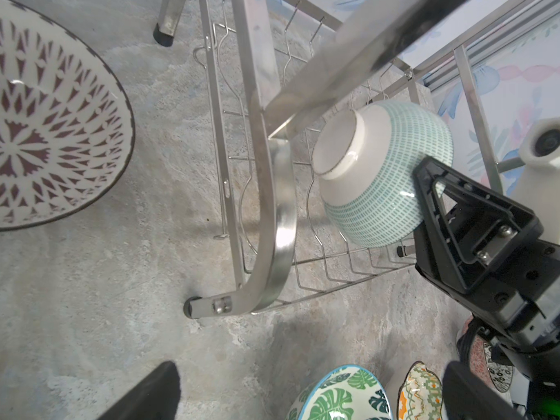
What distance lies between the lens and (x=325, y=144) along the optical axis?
7.88 inches

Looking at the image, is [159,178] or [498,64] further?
[498,64]

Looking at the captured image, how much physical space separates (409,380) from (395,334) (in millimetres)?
52

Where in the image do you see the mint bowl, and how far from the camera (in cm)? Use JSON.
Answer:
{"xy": [382, 170], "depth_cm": 16.8}

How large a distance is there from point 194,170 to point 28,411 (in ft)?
0.58

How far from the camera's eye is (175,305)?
0.22 meters

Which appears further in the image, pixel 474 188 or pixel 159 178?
pixel 159 178

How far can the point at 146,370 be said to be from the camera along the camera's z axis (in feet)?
0.67

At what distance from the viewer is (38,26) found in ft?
0.56

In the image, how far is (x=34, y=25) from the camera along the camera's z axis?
0.17 m

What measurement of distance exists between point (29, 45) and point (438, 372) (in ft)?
1.78

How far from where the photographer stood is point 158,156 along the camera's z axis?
0.24 m

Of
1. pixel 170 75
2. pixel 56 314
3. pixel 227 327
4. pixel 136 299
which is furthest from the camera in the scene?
pixel 170 75

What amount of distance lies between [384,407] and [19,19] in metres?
0.37

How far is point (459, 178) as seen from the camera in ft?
0.53

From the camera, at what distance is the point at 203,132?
27.3 centimetres

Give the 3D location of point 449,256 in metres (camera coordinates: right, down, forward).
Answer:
(0.107, 0.028, 0.160)

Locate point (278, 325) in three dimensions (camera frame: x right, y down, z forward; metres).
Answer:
(0.000, 0.105, 0.266)
